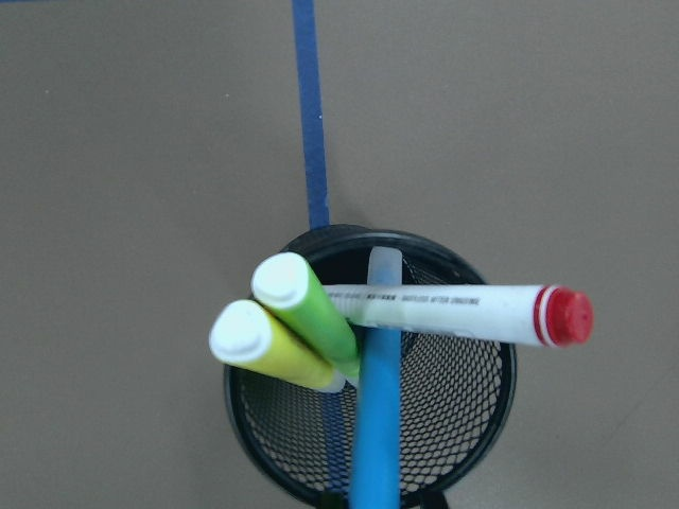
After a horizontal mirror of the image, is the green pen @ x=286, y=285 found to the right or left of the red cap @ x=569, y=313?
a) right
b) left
a
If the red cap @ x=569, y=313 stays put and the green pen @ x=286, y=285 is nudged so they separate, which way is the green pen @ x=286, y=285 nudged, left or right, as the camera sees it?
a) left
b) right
a
